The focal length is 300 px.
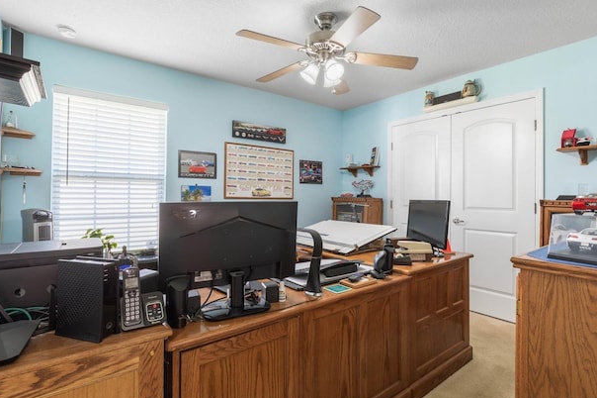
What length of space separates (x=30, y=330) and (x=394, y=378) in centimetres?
178

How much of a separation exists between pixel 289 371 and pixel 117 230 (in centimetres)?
262

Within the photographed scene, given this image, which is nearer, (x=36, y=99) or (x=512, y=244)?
(x=36, y=99)

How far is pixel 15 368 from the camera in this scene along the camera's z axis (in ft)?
2.72

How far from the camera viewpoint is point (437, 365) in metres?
2.11

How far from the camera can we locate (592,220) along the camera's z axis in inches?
46.4

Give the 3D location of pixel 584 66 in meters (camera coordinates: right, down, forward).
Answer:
(2.57, -1.18, 2.69)

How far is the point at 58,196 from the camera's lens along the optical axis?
2.89 meters

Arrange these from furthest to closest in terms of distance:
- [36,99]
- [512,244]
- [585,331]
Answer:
[512,244] > [36,99] > [585,331]

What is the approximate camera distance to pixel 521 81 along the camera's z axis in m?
3.08

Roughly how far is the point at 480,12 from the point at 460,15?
0.14 m

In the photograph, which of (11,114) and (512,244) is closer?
(11,114)

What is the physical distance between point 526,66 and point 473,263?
214cm

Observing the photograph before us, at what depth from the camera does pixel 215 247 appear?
1.22m

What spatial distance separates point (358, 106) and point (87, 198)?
377 centimetres

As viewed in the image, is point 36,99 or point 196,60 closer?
point 36,99

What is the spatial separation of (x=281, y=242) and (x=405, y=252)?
1.10 metres

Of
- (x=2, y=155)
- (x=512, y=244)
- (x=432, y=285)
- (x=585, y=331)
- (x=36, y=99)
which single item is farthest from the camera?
(x=512, y=244)

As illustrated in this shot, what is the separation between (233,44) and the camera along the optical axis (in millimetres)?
2839

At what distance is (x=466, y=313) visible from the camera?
237 cm

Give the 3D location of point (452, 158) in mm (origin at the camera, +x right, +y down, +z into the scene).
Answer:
(1864, -484, 3646)

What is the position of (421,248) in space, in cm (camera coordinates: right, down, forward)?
(87, 35, 213)

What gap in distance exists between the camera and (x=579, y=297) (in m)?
1.05
